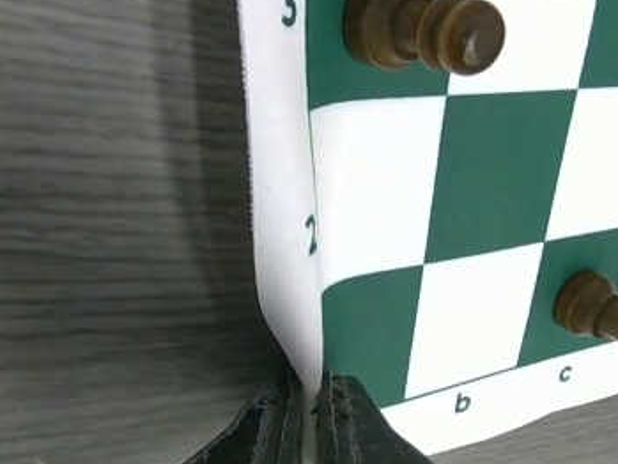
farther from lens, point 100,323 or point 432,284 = point 432,284
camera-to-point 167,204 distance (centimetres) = 12.3
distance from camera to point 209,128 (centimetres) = 12.2
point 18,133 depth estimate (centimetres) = 10.8
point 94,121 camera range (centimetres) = 11.3
